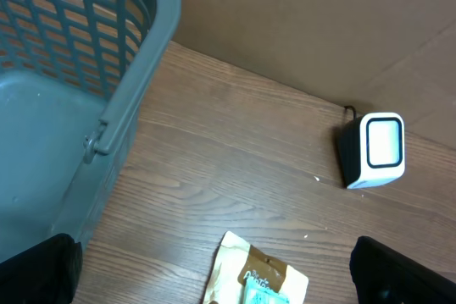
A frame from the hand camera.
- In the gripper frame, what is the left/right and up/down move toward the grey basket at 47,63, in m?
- 0.230 m to the left, 0.017 m up
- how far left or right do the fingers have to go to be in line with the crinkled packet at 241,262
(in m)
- 0.047 m to the right
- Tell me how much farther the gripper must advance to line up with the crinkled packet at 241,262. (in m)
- about 0.230 m
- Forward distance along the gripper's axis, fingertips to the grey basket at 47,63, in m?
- about 0.333 m
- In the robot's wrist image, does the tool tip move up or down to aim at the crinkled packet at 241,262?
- down
